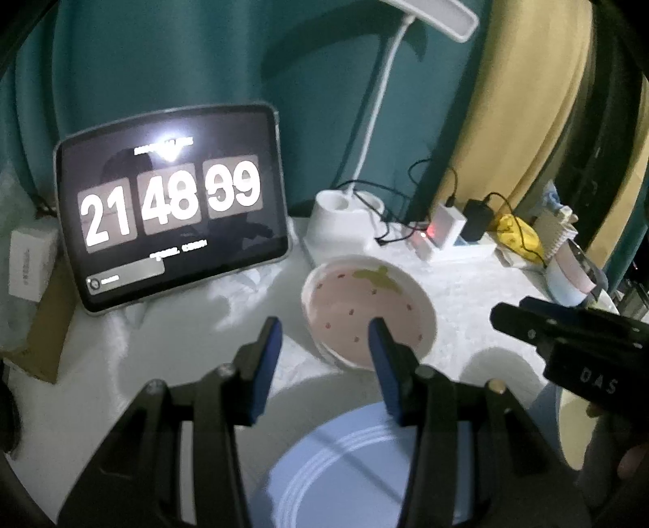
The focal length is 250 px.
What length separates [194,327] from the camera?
0.684 feet

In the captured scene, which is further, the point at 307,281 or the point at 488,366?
the point at 488,366

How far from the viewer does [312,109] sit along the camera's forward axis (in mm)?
254

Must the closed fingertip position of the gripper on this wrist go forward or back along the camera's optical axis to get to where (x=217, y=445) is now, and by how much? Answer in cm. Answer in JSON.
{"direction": "back", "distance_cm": 8.5}

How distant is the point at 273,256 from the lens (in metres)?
0.275

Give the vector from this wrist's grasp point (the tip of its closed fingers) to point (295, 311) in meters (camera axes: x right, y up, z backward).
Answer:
(-0.027, -0.015, -0.119)

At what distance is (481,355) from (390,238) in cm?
21.8

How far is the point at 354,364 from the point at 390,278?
0.362 feet

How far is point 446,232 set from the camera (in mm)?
323

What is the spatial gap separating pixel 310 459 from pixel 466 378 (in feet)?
0.630

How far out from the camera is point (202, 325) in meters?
0.213

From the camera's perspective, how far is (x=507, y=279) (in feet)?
1.186

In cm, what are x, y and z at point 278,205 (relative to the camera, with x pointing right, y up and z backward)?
(-4.9, 6.2, -26.5)

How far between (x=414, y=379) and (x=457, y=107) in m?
0.398

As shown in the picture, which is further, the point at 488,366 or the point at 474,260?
the point at 474,260

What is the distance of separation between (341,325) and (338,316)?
11mm

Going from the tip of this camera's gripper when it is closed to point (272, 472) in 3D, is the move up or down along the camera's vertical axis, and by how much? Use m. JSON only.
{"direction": "down", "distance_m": 0.090}

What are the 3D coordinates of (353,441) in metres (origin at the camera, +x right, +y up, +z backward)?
(0.021, -0.126, -0.142)

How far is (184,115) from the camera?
18.4cm

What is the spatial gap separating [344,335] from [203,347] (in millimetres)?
134

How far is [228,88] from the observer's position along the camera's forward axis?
223mm

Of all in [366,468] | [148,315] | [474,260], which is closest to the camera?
[366,468]

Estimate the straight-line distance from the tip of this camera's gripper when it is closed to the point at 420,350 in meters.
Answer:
0.101

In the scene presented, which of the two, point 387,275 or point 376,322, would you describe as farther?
point 387,275

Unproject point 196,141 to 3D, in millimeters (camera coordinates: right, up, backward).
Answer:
(-122, 117, -199)

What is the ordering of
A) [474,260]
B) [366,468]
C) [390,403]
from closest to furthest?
[390,403], [366,468], [474,260]

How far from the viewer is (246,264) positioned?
259 mm
